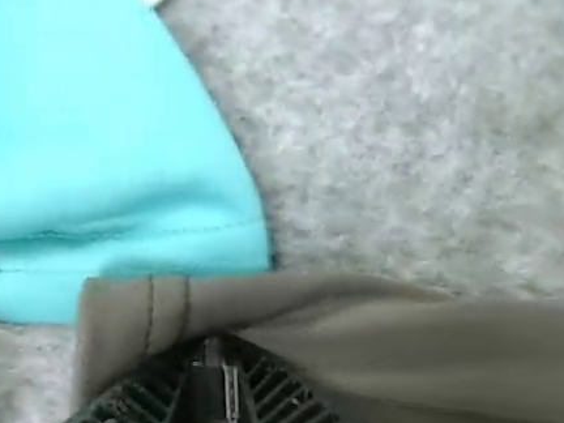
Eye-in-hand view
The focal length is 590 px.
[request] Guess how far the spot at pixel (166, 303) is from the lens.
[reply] About 0.107 m.
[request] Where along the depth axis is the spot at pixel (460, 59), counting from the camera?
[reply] About 0.114 m.
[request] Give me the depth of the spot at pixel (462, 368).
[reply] About 0.115 m.
